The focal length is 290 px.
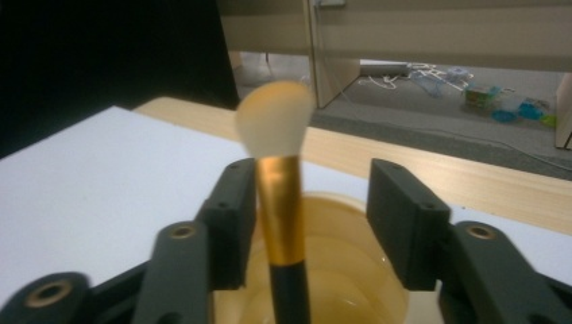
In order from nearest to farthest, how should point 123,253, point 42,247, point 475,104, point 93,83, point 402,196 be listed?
point 402,196 → point 123,253 → point 42,247 → point 93,83 → point 475,104

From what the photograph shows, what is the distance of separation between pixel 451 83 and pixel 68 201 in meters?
2.219

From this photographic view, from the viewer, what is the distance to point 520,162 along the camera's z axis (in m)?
1.376

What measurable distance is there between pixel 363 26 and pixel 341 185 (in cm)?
147.0

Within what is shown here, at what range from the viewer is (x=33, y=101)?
2.464 ft

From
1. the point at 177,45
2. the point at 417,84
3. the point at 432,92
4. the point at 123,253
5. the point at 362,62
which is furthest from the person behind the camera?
the point at 362,62

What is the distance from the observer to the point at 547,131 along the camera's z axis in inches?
59.43

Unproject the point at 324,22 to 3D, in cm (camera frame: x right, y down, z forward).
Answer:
(21.9, -77.6, 161.0)

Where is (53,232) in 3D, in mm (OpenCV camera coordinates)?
(-238, 72, 299)

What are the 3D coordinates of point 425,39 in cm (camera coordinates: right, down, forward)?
(68.4, -59.8, 141.3)

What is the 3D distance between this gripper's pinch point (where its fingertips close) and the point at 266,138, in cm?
2.7

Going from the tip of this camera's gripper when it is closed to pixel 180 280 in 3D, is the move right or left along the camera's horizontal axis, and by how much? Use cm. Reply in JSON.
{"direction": "left", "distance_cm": 2.8}

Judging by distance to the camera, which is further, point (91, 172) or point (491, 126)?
point (491, 126)

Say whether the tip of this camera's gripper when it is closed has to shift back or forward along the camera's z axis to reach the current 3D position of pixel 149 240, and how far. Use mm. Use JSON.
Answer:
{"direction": "forward", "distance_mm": 159}

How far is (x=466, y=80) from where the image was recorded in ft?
6.417

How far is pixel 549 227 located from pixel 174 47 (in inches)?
46.87

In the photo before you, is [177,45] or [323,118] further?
[323,118]

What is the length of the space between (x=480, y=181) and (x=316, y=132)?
21.3 cm

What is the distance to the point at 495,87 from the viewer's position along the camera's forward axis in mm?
1739

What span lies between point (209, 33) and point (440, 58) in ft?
3.620

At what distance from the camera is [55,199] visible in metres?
0.346

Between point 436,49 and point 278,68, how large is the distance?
157.2 centimetres

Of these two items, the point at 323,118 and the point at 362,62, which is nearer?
the point at 323,118

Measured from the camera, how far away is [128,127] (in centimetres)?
47.7

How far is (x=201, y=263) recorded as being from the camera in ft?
0.184

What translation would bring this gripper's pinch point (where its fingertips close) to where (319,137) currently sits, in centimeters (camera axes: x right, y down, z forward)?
(4.0, -4.5, 30.6)

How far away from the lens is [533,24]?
1180 mm
